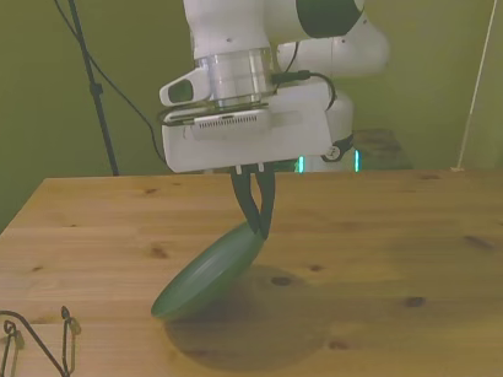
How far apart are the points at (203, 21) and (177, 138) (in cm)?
13.5
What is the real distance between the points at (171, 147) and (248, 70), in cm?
13.4
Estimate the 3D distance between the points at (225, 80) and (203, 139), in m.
0.08
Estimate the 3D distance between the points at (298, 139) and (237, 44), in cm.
12.1
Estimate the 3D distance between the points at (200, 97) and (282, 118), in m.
0.09
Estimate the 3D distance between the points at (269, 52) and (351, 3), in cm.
10.3
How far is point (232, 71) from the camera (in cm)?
50.0
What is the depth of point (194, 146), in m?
0.56
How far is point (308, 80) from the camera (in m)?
0.53
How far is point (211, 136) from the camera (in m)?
0.55
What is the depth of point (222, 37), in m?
0.49
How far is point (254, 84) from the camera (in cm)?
50.9
